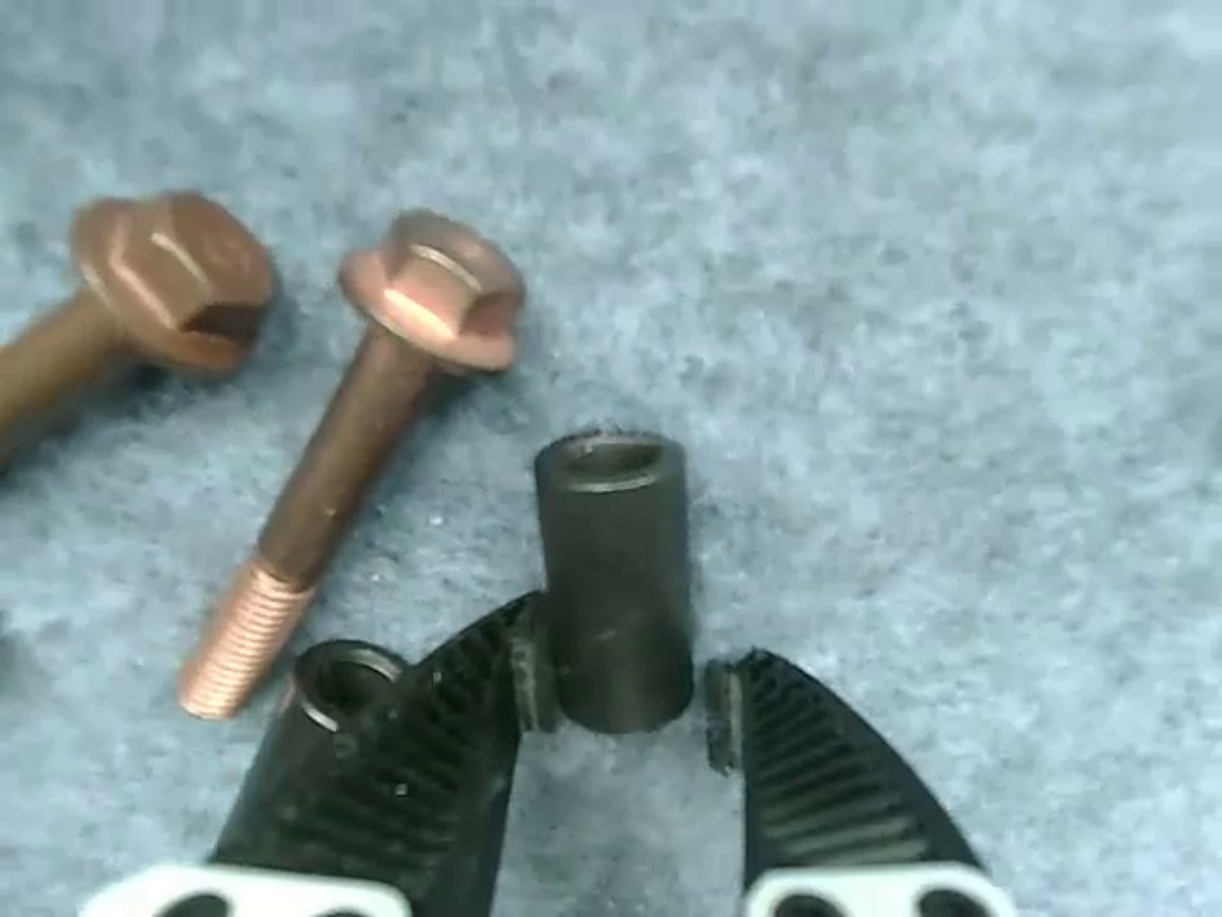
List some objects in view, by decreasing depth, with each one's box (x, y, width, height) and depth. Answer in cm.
1. copper flange bolt: [0, 191, 275, 277], 8.4 cm
2. copper flange bolt: [179, 210, 346, 510], 8.3 cm

